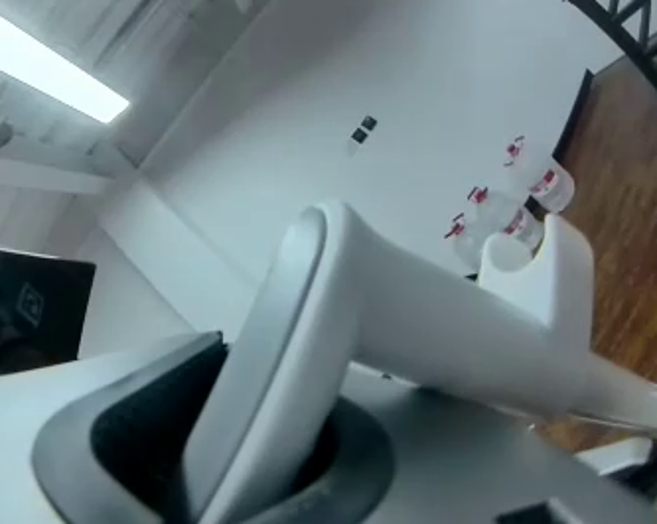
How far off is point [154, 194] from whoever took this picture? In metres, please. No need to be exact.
roughly 1.88 metres
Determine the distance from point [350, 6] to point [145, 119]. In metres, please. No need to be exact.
roughly 1.89 metres
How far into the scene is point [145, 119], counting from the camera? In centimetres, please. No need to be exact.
roughly 188 centimetres
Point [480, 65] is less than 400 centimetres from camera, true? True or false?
true
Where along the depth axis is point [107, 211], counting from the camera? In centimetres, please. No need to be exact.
roughly 187 centimetres
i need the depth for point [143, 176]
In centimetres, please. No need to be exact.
roughly 194 centimetres
